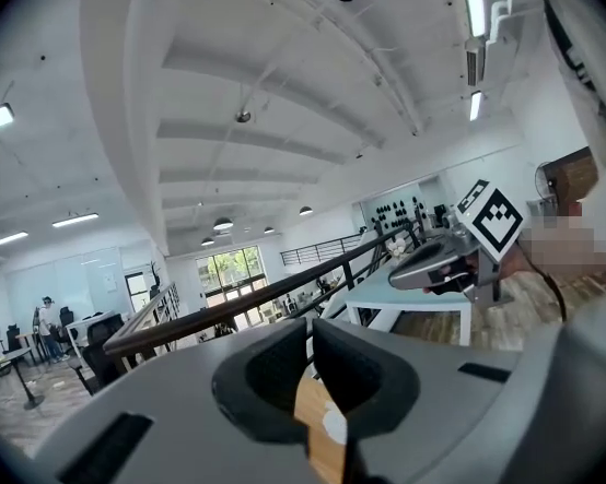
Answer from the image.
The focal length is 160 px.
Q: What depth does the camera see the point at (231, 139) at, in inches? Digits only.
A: 121.3
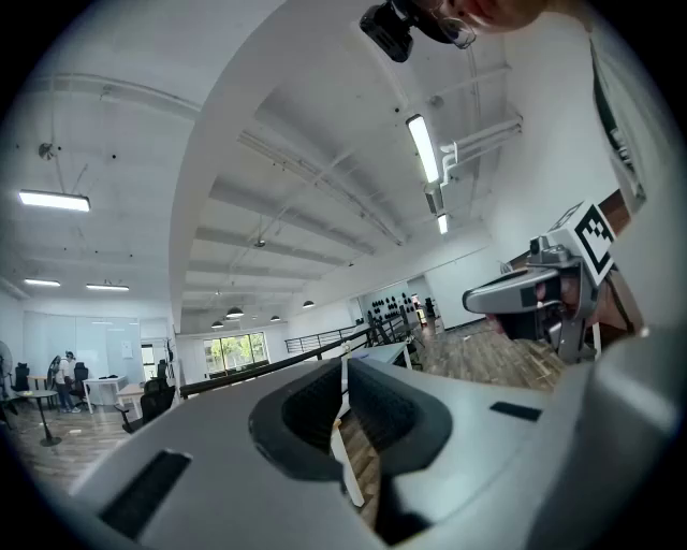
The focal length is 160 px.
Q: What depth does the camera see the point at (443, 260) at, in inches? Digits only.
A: 205.4
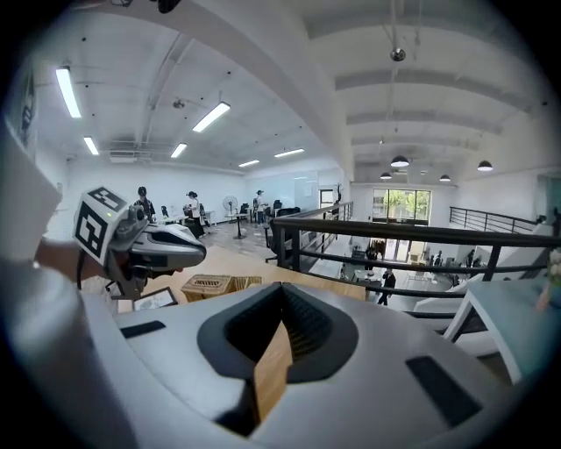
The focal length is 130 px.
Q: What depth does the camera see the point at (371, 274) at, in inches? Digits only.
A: 222.5
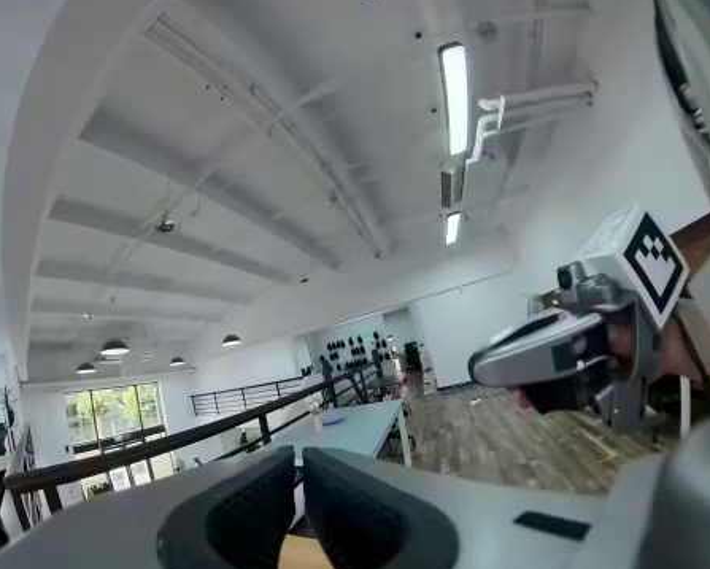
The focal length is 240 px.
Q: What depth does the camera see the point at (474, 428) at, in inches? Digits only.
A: 110.5
